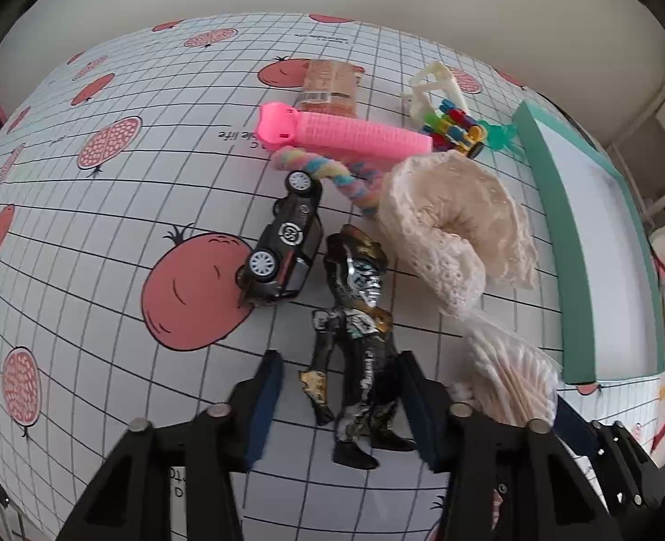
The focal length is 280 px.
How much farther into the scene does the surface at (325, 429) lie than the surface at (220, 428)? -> 2.3 in
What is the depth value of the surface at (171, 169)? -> 6.7 in
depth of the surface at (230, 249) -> 6.1 in
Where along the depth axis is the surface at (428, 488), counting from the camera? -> 4.6 in
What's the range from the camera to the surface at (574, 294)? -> 5.9 in
